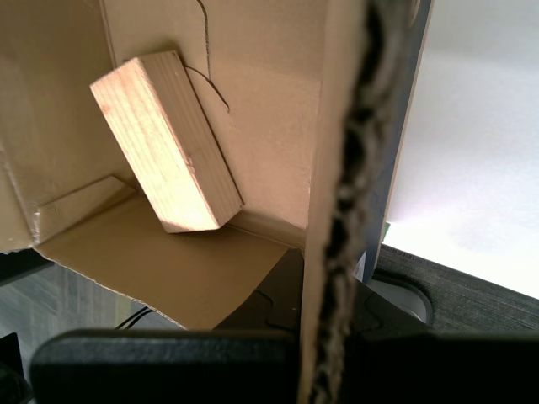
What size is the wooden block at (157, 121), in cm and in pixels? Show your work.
Actual span ≈ 12.2 cm
Opposite edges: (129, 60), (207, 229)
Apparent span = sqrt((207 - 129)^2 + (229 - 60)^2) = 186 px
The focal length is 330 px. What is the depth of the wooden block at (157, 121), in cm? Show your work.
Distance from the camera = focal length * actual span / apparent span = 330 * 12.2 / 186 = 21.6 cm
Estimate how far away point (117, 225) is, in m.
0.276
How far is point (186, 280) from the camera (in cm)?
22.5
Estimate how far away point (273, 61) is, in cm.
20.5
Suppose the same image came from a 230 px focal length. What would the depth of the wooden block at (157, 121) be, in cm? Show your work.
Distance from the camera = focal length * actual span / apparent span = 230 * 12.2 / 186 = 15.1 cm
